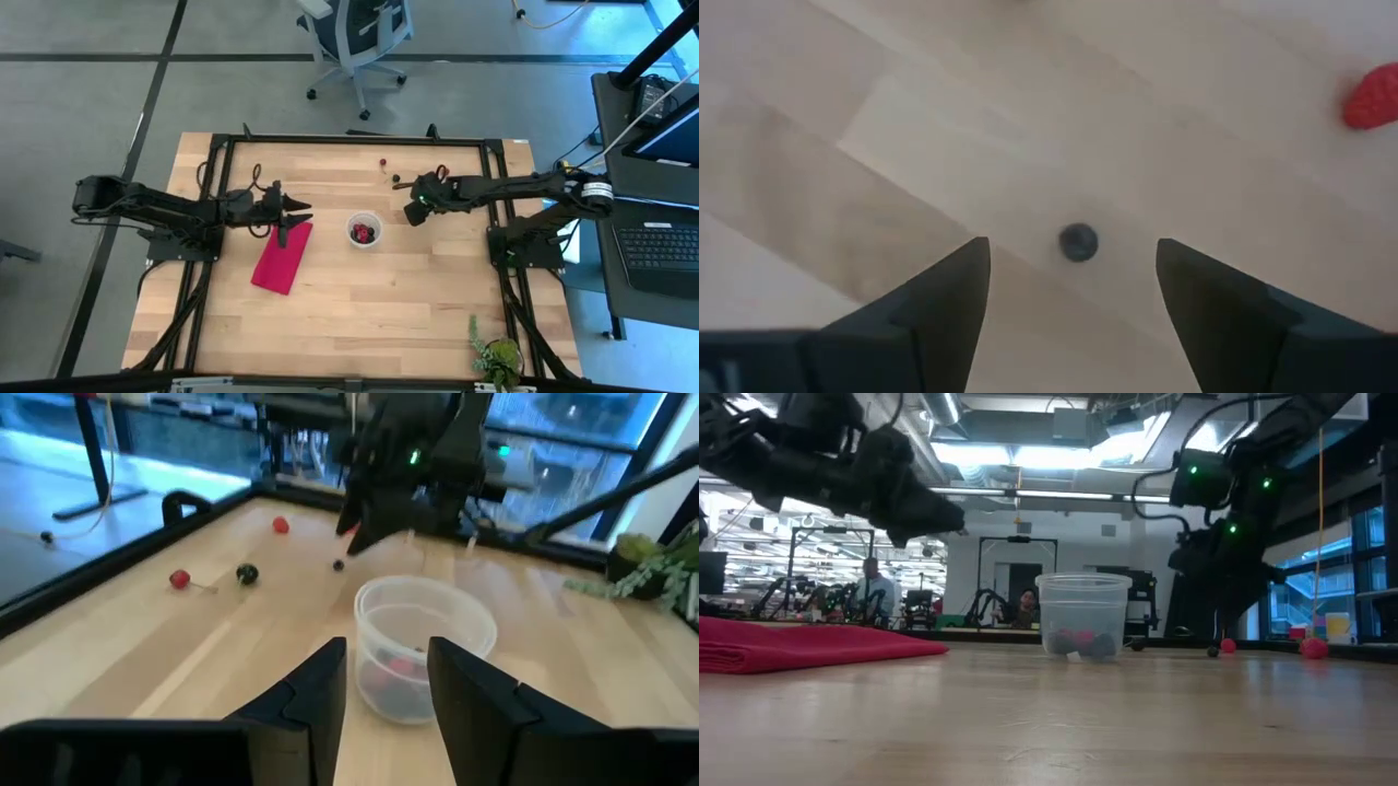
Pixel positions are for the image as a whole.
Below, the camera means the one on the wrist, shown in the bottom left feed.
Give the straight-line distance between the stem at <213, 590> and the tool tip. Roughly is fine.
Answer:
Looks like 333 millimetres.
